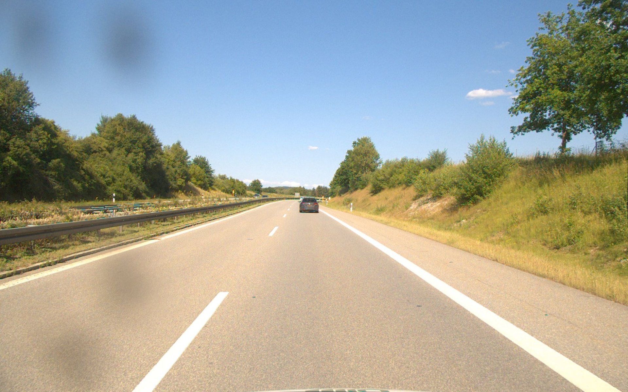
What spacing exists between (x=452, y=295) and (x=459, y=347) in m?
2.90

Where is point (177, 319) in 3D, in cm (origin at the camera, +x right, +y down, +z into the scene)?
(-173, 148, 645)

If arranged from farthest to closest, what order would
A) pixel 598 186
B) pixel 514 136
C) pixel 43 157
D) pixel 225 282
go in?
pixel 43 157, pixel 514 136, pixel 598 186, pixel 225 282

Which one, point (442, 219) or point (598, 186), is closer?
point (598, 186)

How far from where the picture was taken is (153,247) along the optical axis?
15325 mm

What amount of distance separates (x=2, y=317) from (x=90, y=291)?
173 cm

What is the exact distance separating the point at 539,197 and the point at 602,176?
2.91m

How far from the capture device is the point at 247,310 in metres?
7.12

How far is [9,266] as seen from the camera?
33.3 feet

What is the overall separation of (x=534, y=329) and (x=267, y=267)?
251 inches

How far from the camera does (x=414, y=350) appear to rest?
5286 mm

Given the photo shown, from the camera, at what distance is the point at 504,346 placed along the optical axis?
5.38 m

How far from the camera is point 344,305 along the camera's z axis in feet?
24.6

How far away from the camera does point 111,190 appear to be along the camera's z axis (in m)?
61.2

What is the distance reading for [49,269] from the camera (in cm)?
1091

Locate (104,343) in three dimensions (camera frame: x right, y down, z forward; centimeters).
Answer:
(-221, 148, 544)

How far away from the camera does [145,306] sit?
7147mm

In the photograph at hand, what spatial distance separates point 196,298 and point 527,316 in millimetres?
4606

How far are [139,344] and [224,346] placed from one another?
2.88ft

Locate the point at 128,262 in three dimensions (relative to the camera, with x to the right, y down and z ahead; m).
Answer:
(-4.29, 1.50, 11.91)

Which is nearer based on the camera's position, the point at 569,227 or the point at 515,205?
the point at 569,227

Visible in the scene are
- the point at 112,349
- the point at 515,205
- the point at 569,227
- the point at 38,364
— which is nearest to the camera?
the point at 38,364

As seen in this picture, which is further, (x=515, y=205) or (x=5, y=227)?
(x=515, y=205)
